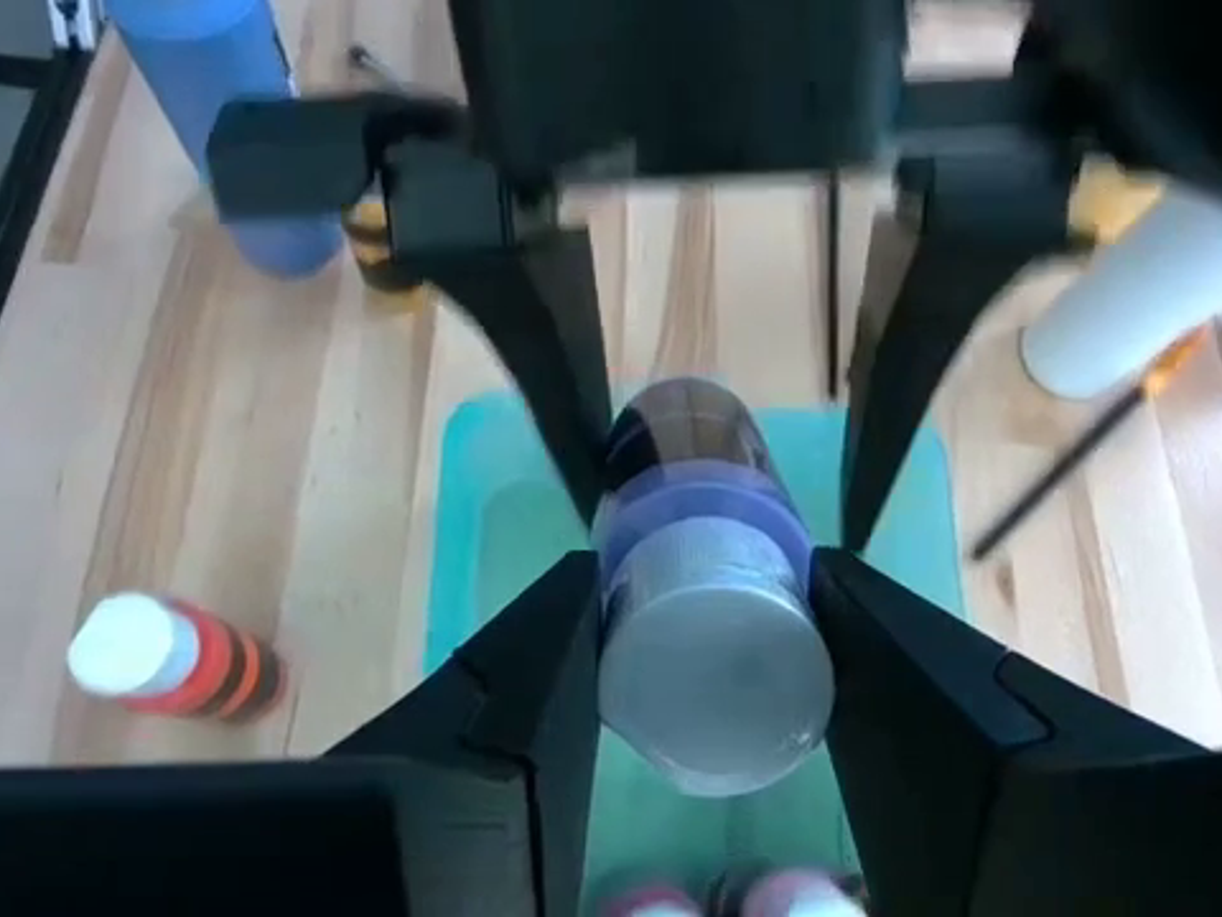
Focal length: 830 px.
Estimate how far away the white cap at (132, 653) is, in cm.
22.0
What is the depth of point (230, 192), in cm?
14.2
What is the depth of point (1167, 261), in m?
0.32
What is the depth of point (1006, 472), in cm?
38.5
